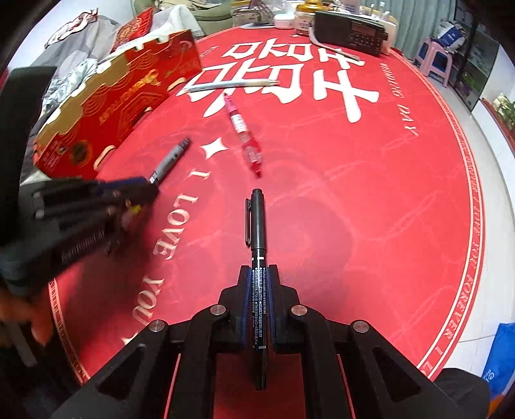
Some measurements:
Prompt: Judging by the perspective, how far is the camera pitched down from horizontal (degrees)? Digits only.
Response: 63

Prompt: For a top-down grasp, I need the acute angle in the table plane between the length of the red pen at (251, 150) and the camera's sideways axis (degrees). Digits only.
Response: 72

